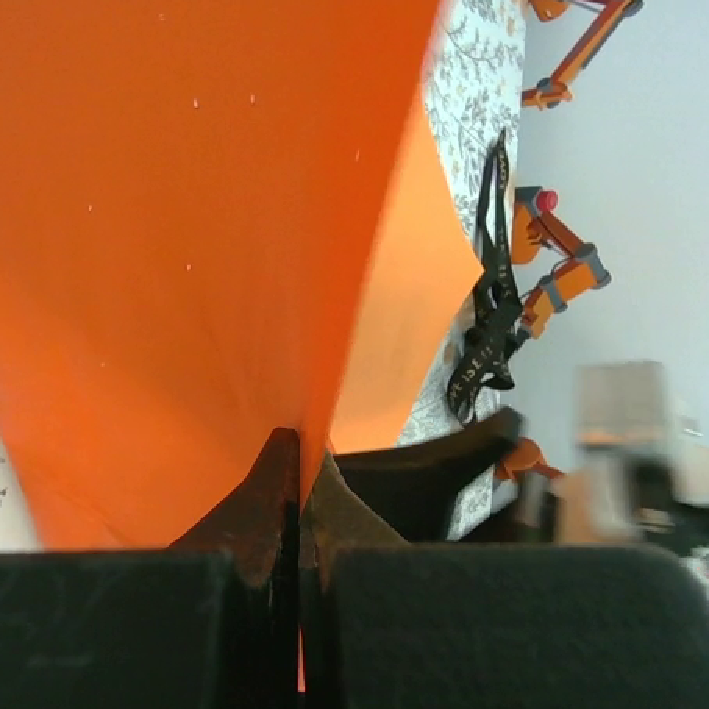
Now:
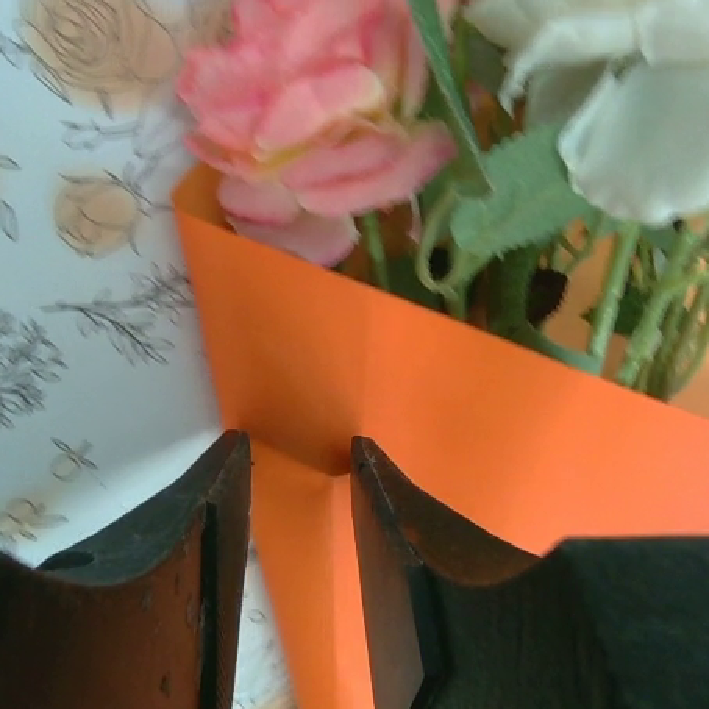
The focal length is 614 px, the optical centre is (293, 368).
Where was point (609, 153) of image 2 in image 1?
out of view
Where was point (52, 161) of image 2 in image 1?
out of view
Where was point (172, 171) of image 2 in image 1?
out of view
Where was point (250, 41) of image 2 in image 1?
out of view
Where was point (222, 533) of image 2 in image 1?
on the gripper
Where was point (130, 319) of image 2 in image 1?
out of view
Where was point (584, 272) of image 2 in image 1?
out of view
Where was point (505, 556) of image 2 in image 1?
on the gripper
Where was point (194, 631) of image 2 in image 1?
on the gripper
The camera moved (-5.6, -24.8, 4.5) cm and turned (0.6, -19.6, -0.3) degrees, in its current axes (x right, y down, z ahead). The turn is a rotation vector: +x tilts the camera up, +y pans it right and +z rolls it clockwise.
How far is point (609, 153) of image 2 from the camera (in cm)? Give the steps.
Match in image 1: out of view, so can't triangulate
Depth ≈ 11.8 cm
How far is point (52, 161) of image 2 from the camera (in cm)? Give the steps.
Match in image 1: out of view, so can't triangulate
Depth ≈ 13.0 cm
